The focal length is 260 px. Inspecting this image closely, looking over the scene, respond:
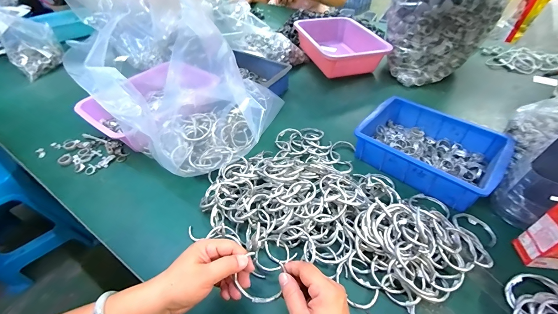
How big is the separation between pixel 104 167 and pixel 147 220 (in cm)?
19.5

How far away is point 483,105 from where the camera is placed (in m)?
0.68

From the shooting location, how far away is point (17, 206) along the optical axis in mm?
1252

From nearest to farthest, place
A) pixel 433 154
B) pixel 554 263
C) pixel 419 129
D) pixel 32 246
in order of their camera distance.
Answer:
pixel 554 263
pixel 433 154
pixel 419 129
pixel 32 246

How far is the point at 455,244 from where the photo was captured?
1.291 ft

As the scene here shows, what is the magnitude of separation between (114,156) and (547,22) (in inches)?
98.45

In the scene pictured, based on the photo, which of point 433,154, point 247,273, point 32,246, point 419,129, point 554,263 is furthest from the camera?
point 32,246

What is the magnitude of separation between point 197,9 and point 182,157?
1.790 ft

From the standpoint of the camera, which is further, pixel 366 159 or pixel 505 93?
pixel 505 93

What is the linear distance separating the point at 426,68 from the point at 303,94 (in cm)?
35.0

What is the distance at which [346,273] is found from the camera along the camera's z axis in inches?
15.23

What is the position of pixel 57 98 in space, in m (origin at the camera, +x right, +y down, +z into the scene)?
(-0.654, -0.172, 0.757)

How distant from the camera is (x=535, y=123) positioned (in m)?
0.48

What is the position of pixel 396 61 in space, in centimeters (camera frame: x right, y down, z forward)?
(34.9, -28.3, 75.7)

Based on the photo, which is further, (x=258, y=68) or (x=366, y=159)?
(x=258, y=68)

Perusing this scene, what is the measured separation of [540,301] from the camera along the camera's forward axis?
12.87 inches

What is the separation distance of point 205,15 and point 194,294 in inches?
31.57

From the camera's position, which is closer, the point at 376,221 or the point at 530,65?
the point at 376,221

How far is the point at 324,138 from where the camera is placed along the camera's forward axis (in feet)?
2.06

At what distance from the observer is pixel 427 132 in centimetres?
57.1

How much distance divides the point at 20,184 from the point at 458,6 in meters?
1.48

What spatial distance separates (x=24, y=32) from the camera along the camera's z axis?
87.5 centimetres

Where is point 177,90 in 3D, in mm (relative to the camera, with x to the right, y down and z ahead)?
(-323, -212, 818)
